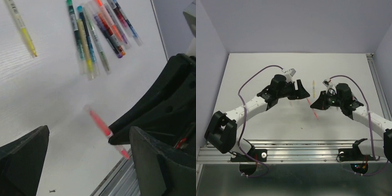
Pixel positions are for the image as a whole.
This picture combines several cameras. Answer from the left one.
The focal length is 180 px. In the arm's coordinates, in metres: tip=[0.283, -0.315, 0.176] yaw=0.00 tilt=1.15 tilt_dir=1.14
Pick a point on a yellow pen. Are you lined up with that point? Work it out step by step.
Yellow pen: at (22, 27)
Where the gripper would land if lowered vertically: (20, 128)
Gap right in the picture: about -0.005 m
Gap up in the picture: about 0.153 m
Picture right, in the arm's axes = (cos(yaw), sin(yaw)) = (cos(0.00), sin(0.00)) = (1.000, 0.000)
Picture up, in the arm's axes = (-sin(yaw), cos(yaw)) = (0.000, 1.000)
Move = gap right * picture right + gap up * picture up = -0.005 * (1.000, 0.000) + 0.153 * (0.000, 1.000) = (-0.005, 0.153) m
Target = tip + move = (0.283, -0.315) + (-0.005, 0.153) = (0.278, -0.162) m
Distance to move = sqrt((-0.005)^2 + 0.153^2) = 0.153 m
Lined up (within 0.02 m)? 0.153 >= 0.02, so no
